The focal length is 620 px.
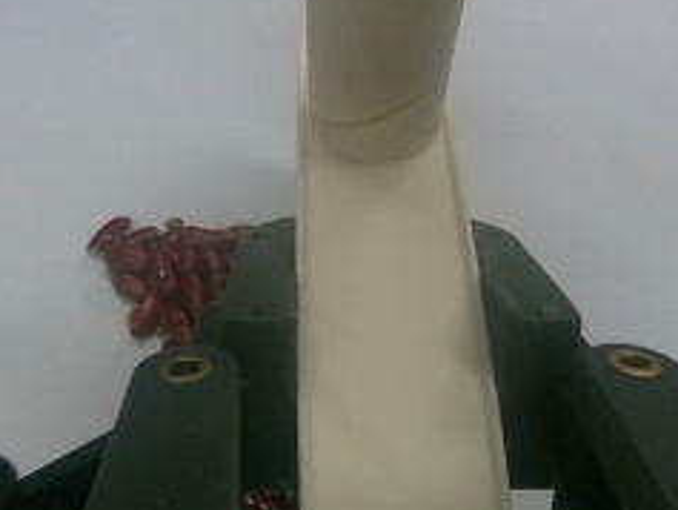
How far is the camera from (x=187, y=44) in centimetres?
25.0

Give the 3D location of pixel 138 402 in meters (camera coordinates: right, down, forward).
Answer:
(-0.022, 0.016, 0.067)

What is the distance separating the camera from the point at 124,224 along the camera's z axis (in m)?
0.20

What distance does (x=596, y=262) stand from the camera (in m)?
0.20

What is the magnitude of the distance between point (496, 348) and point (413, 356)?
0.01 meters

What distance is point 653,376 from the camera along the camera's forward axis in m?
0.07

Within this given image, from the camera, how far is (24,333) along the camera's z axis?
0.572ft

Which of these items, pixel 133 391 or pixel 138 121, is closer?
pixel 133 391

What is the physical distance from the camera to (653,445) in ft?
0.19

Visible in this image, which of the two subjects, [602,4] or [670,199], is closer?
[670,199]

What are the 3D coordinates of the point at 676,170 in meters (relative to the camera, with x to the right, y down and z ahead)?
(0.122, -0.030, 0.227)

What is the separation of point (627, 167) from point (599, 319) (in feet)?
0.22

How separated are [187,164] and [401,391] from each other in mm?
157

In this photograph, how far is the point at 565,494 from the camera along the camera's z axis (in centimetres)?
7.6

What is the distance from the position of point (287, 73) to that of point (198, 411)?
0.20m

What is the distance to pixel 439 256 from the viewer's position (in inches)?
3.43

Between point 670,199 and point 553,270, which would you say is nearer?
point 553,270

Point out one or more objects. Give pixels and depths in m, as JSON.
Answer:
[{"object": "brush", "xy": [396, 365], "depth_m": 0.079}]
